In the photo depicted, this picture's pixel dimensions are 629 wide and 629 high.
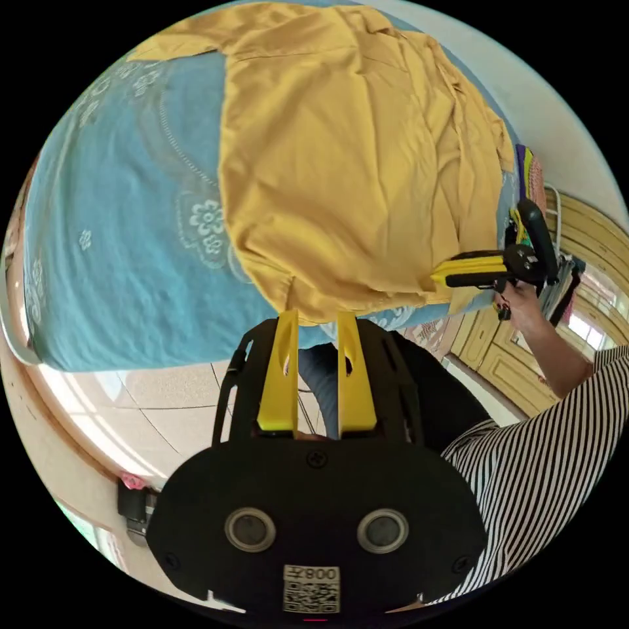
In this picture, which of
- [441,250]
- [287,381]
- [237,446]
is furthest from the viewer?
[441,250]

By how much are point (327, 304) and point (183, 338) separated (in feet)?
0.518

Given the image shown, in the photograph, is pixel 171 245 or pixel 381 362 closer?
pixel 381 362

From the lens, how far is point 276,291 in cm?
17.1

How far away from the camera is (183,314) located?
153 mm

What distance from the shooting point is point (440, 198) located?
19.4 centimetres

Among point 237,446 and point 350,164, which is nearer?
point 237,446

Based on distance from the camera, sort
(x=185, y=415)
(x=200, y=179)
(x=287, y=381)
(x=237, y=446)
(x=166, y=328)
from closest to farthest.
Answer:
(x=237, y=446) → (x=287, y=381) → (x=200, y=179) → (x=166, y=328) → (x=185, y=415)

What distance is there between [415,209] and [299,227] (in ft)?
0.519

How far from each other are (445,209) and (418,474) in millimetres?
315

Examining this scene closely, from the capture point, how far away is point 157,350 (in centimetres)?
15.6

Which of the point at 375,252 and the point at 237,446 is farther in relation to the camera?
the point at 375,252

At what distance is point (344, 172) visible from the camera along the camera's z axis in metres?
0.145

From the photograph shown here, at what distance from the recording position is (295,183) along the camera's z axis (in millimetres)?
137

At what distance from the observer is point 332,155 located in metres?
0.133

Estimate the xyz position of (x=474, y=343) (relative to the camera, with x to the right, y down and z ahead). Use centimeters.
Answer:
(135.2, 18.9, 121.8)

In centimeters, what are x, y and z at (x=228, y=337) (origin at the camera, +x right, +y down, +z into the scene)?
(-9.1, 1.7, 18.0)

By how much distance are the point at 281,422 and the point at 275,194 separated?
167mm

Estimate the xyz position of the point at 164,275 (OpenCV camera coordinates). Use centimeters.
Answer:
(-13.9, -4.2, 13.2)

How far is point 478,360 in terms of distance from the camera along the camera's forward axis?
3.919ft

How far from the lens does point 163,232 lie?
0.117 metres

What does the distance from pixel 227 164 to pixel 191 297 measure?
12.3cm

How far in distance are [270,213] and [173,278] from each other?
0.349ft
